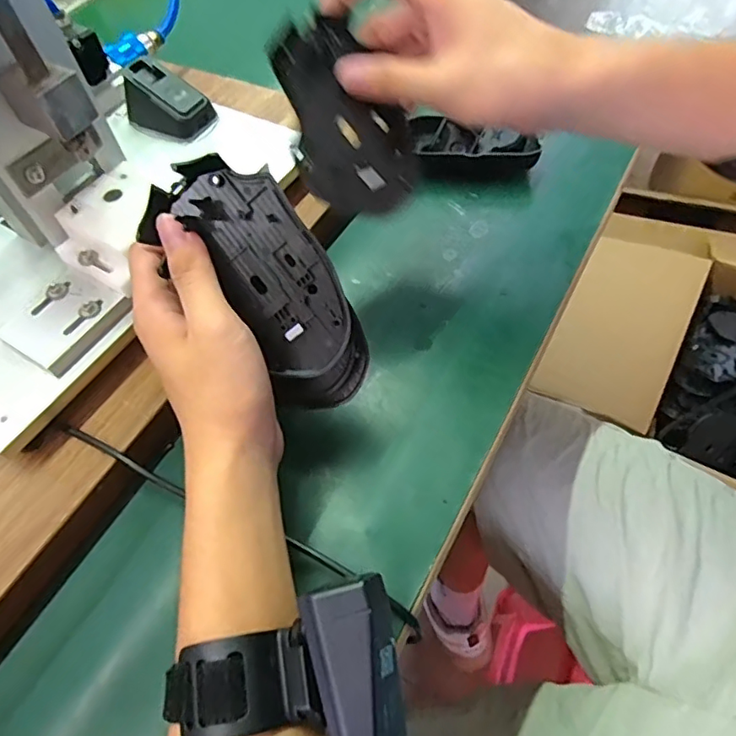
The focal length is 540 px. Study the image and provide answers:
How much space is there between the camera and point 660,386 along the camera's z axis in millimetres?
696

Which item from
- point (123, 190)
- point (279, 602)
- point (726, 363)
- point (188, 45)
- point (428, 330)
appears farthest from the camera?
point (188, 45)

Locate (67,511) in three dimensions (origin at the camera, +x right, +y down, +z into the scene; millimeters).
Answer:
(-167, 80, 302)

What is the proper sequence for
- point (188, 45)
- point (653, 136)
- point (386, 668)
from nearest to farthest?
point (386, 668) → point (653, 136) → point (188, 45)

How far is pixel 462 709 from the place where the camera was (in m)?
0.46

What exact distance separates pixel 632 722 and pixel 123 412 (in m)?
0.41

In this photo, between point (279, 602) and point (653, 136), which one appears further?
point (653, 136)

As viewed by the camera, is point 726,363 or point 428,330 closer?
point 428,330

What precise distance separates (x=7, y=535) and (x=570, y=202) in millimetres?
453

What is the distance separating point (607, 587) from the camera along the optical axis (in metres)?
0.44

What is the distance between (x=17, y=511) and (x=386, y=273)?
11.02 inches

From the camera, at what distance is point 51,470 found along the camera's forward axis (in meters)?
0.31

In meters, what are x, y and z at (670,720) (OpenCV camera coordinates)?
(0.209, 0.243, 0.375)

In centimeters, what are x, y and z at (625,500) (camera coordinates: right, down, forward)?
(21.1, 10.8, 44.5)

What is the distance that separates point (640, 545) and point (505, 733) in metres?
0.19

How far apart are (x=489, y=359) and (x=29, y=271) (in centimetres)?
31.1

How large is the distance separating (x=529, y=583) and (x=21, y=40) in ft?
1.88

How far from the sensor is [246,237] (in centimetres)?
27.1

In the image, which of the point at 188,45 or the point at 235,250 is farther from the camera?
the point at 188,45

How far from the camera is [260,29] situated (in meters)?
1.06

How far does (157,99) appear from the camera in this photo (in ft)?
1.36

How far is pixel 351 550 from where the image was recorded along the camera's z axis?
11.98 inches

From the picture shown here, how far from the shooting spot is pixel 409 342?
37.9 centimetres
